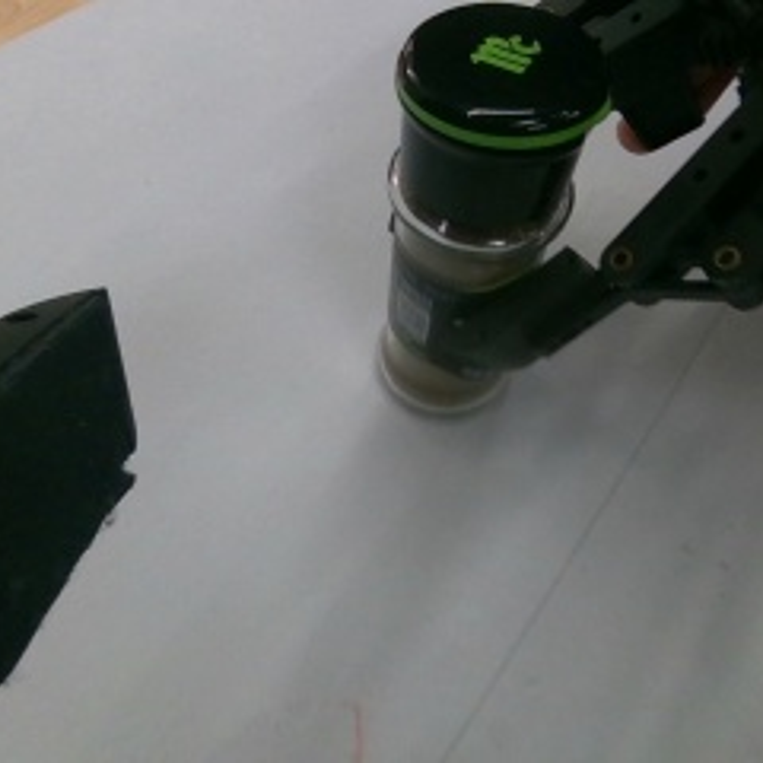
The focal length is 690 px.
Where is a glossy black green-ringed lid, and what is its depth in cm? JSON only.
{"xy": [500, 74], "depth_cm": 12.6}
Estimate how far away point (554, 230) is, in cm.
15.1
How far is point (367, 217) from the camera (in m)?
0.252
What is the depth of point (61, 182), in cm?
24.6
